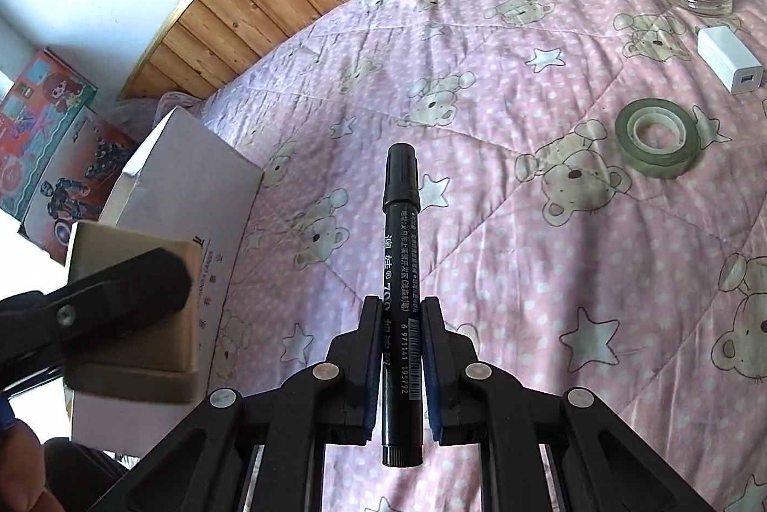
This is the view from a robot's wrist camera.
What's the minimum gripper opening that fits around the black marker in cm? -> 1.3 centimetres
What's the camera depth reading for the tape roll in cm? -> 12.3 centimetres
